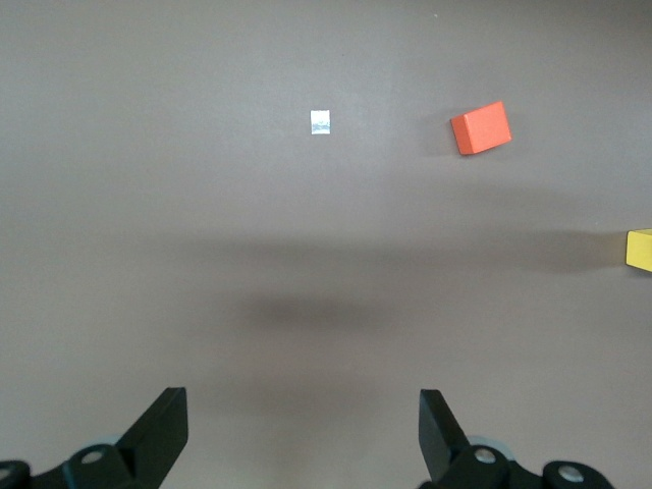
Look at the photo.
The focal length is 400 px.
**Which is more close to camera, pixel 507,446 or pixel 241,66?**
pixel 241,66

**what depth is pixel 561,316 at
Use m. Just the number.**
0.578

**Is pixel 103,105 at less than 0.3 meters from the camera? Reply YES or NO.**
NO

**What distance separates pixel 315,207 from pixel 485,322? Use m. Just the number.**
0.299

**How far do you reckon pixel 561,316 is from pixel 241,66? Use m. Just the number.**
0.567

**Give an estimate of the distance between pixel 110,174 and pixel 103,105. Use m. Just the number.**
0.087

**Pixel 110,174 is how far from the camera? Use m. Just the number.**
0.518

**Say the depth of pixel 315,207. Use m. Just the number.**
0.536

